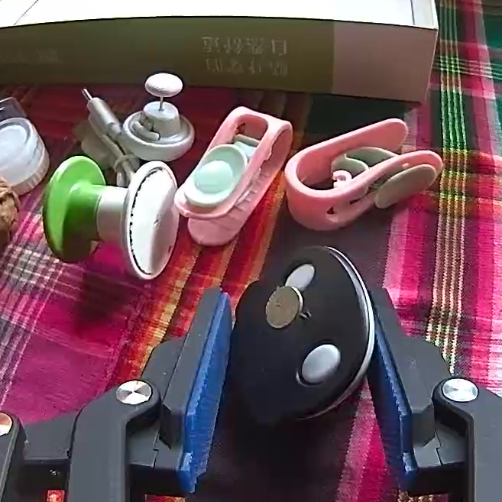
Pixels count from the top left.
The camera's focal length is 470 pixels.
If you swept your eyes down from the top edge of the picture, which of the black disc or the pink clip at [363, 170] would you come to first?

the pink clip

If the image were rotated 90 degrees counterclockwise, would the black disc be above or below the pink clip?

below

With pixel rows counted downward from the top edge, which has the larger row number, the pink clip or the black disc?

the black disc

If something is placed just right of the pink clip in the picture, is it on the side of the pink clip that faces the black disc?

no

